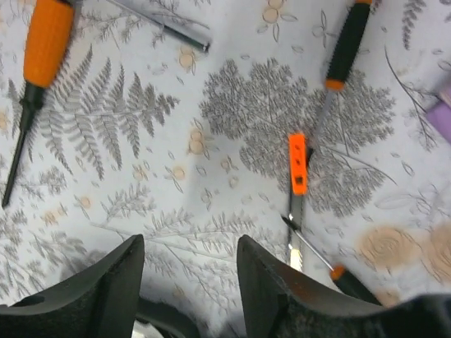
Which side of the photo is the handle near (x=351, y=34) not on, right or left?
left
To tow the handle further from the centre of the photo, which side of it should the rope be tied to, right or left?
right
